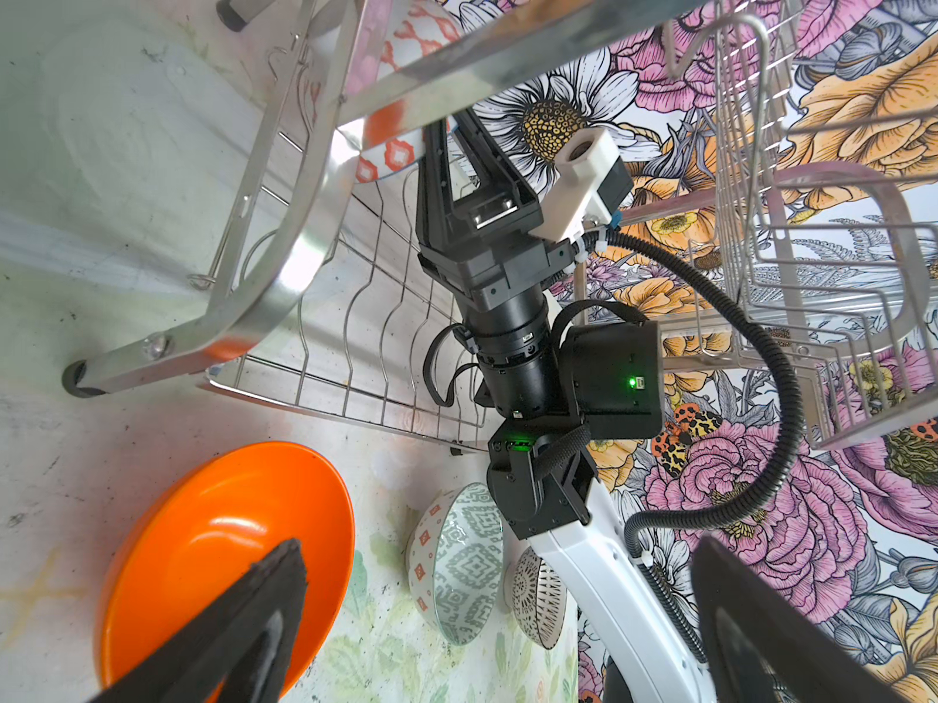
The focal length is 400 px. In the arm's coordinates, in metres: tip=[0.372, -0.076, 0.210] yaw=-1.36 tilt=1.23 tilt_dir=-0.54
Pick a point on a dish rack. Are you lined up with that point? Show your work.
Dish rack: at (231, 352)
Where the gripper would land if lowered straight down: (103, 523)
Offset right in the image ≈ -0.020 m, after correcting for the viewing angle (in raw pixels, the point is right of the landing spot)
Offset up in the image ≈ 0.056 m
Image right, in the arm's axes = (cos(yaw), sin(yaw)) = (cos(-1.36), sin(-1.36)) = (0.209, -0.978)
Image up, in the arm's axes = (-sin(yaw), cos(yaw)) = (0.978, 0.209)
Move = offset right × image right + offset up × image up = -0.020 × (0.209, -0.978) + 0.056 × (0.978, 0.209) = (0.051, 0.031) m
Goal = tip + move = (0.372, -0.076) + (0.051, 0.031) = (0.423, -0.045) m
Length of the move = √(0.051² + 0.031²) = 0.060 m
Lined up (within 0.02 m)? 0.060 ≥ 0.02, so no
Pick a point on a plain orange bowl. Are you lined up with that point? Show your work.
Plain orange bowl: at (266, 494)
Where the gripper would land if lowered straight down: (103, 523)
Offset right in the image ≈ 0.055 m
Offset up in the image ≈ 0.010 m
Image right, in the arm's axes = (cos(yaw), sin(yaw)) = (cos(-1.36), sin(-1.36)) = (0.209, -0.978)
Image up, in the arm's axes = (-sin(yaw), cos(yaw)) = (0.978, 0.209)
Move = offset right × image right + offset up × image up = 0.055 × (0.209, -0.978) + 0.010 × (0.978, 0.209) = (0.021, -0.052) m
Goal = tip + move = (0.372, -0.076) + (0.021, -0.052) = (0.393, -0.128) m
Length of the move = √(0.021² + (-0.052)²) = 0.056 m
Lined up (within 0.02 m)? 0.056 ≥ 0.02, so no
